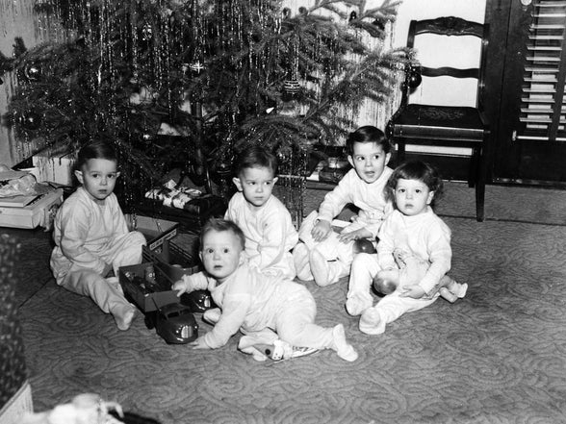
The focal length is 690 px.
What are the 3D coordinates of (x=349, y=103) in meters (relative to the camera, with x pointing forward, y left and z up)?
(3.91, -0.38, 0.61)

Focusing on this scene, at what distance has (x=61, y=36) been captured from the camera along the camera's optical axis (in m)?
4.52

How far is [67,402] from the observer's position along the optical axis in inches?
89.7

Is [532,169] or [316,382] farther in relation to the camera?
[532,169]

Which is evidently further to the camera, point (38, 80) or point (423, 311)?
point (38, 80)

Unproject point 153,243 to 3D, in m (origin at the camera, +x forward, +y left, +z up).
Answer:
(3.20, 0.60, -0.15)

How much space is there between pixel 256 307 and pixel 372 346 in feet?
1.54

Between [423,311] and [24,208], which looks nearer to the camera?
[423,311]

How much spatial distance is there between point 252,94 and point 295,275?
39.1 inches

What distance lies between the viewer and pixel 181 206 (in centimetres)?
376

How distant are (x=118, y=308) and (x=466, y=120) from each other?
220 centimetres

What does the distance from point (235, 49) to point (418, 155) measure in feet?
5.41

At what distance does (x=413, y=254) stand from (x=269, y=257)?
62 cm

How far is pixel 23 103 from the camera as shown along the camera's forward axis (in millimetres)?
3582

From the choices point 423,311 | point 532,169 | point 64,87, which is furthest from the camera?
point 532,169

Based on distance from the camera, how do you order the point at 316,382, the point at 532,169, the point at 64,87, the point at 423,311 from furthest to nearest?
the point at 532,169 → the point at 64,87 → the point at 423,311 → the point at 316,382

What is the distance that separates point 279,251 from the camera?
3047mm

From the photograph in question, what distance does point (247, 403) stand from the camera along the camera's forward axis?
2.30 metres

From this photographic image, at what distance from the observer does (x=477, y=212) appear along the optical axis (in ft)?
12.9

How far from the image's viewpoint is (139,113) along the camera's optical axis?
3707mm

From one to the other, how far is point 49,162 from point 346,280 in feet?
7.10

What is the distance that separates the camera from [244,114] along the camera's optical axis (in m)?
3.78

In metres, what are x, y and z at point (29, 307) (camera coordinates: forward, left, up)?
(2.95, 1.08, -0.41)
